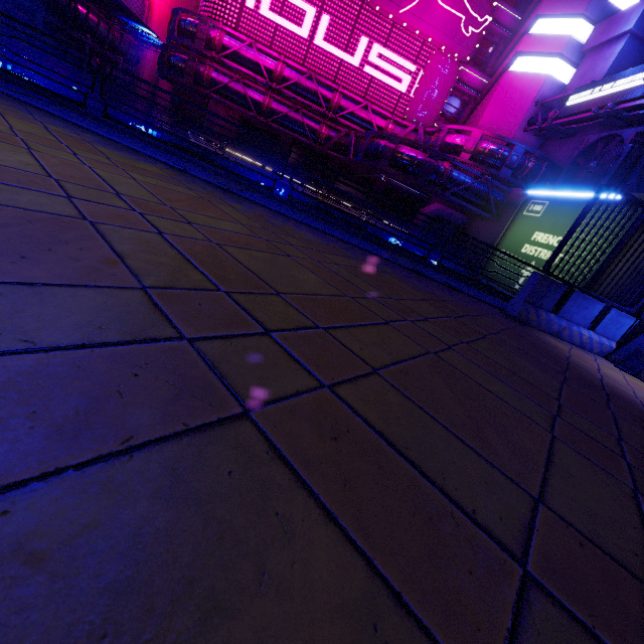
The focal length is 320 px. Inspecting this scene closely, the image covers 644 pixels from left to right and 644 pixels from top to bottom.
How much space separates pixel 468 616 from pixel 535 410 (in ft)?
6.25

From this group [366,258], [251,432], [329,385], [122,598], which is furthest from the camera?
[366,258]

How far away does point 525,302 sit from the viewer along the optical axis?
648 cm

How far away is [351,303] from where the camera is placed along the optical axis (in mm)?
2768

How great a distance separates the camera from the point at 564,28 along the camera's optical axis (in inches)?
938

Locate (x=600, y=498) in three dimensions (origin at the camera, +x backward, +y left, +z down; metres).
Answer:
(-1.55, -1.34, 0.85)

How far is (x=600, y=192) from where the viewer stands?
227 inches

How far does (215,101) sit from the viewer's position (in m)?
28.3

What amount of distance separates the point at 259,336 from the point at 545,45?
35133 millimetres

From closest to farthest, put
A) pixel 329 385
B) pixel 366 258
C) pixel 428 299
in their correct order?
pixel 329 385, pixel 428 299, pixel 366 258

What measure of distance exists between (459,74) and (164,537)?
123 ft

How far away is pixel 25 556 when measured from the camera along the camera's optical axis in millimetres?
558

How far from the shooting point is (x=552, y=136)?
79.2 feet

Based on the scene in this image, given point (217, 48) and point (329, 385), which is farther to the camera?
point (217, 48)

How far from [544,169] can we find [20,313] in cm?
2786

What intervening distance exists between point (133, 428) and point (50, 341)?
44cm

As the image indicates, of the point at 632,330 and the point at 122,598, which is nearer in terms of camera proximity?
the point at 122,598

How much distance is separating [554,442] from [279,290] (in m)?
1.98

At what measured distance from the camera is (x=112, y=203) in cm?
249

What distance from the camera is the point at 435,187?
2139cm

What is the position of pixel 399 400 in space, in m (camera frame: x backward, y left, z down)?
(-1.59, -0.39, 0.39)

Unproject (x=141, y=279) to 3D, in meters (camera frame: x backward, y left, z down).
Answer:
(-1.61, 0.90, -0.21)
